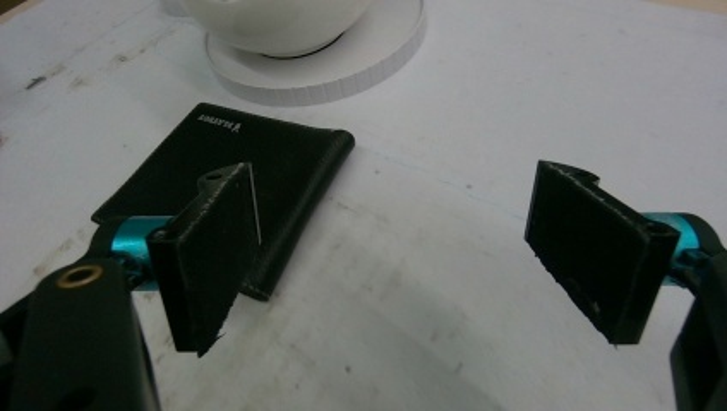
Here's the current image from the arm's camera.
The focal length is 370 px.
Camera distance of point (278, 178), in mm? I'd say 190 millimeters.
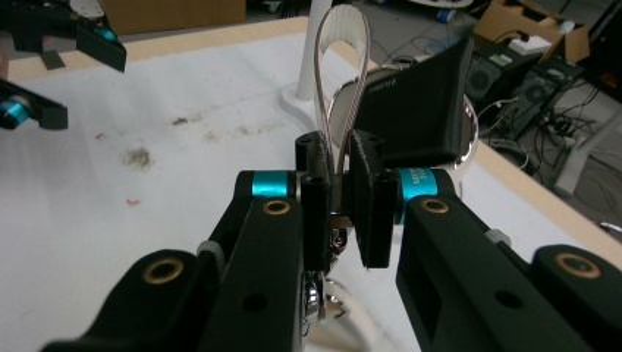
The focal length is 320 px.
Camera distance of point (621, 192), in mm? I'd say 1450 millimeters.
